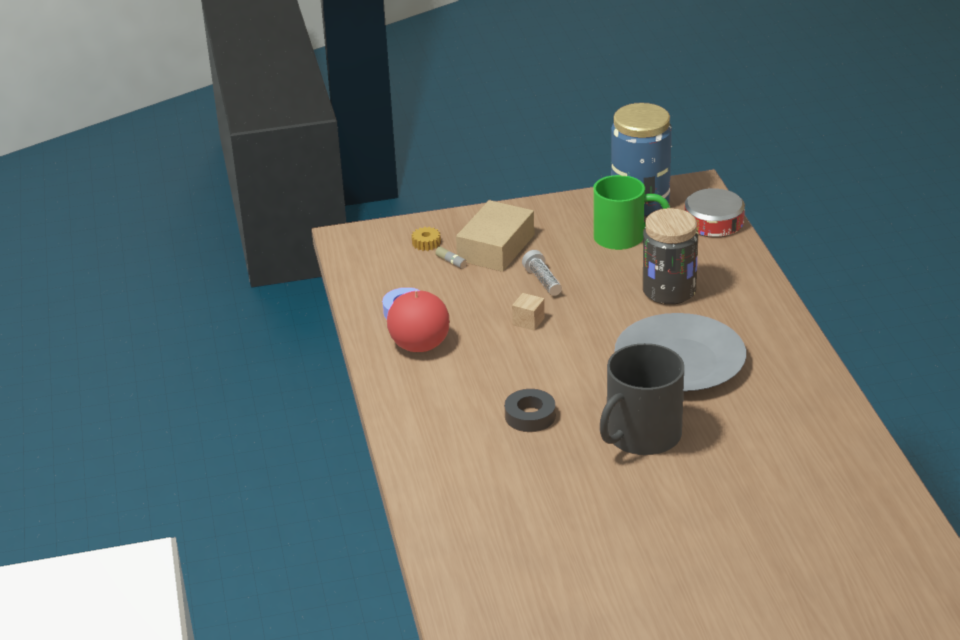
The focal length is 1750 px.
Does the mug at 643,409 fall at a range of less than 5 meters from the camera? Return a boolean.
true

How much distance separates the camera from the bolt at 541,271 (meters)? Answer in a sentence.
From the lens, the bolt at 541,271 is about 2.39 meters away.

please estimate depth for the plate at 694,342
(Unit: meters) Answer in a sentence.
In camera coordinates, the plate at 694,342 has a depth of 2.28 meters.

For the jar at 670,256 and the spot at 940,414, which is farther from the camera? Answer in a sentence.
Comparing the jar at 670,256 with the spot at 940,414, the object at greater depth is the spot at 940,414.

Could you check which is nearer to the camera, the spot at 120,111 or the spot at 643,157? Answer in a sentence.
Measured from the camera, the closer of the spot at 120,111 and the spot at 643,157 is the spot at 643,157.

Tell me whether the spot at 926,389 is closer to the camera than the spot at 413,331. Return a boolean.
false

